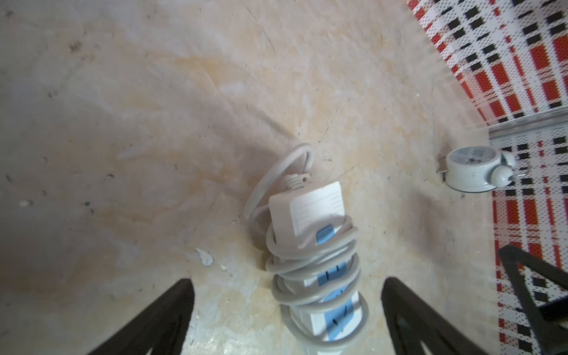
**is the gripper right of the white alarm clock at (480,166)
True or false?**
False

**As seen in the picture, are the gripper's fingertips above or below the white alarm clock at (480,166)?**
Below

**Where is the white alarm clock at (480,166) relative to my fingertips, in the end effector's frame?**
Right 0.331 m, then down 0.054 m, then forward 0.248 m

